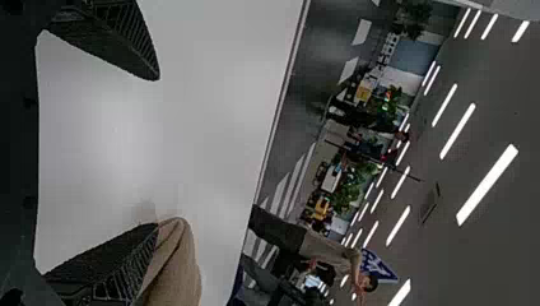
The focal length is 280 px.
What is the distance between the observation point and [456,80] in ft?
22.754

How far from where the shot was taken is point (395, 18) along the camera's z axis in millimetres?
9442

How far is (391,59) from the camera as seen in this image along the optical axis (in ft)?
31.568

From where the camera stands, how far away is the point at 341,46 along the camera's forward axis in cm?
506.5

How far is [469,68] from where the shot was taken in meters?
6.357

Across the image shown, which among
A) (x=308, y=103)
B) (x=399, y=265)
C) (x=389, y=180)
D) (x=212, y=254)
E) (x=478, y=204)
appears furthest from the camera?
(x=389, y=180)

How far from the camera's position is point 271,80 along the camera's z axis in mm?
510

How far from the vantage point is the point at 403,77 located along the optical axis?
9.566 meters

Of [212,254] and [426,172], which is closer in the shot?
[212,254]

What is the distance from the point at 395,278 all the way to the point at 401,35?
29.451ft

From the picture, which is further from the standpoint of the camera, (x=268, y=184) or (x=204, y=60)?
(x=268, y=184)

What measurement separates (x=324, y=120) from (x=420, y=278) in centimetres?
350.6

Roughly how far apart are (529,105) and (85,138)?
4.692 m

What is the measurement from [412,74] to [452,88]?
2796 millimetres

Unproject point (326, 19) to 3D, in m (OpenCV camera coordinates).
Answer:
(0.757, -1.769, 3.679)

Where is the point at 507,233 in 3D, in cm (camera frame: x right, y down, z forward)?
(247.6, 85.7, 284.9)

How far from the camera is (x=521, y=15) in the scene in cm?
115.5

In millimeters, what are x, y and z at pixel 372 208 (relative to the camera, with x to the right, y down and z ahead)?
(3449, 1909, 9274)

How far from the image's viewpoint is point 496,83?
462.4 centimetres

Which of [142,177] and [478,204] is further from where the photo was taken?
[478,204]

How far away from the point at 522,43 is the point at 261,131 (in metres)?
5.705

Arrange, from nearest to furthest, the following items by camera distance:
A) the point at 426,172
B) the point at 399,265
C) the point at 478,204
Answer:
1. the point at 478,204
2. the point at 399,265
3. the point at 426,172

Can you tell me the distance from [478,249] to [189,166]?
3995 mm
